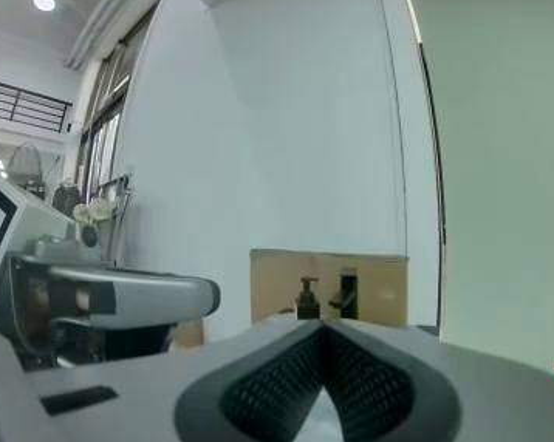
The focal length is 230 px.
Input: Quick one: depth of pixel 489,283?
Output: 602mm
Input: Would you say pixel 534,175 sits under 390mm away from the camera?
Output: no
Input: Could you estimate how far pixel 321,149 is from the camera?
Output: 813mm
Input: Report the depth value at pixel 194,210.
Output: 1220mm
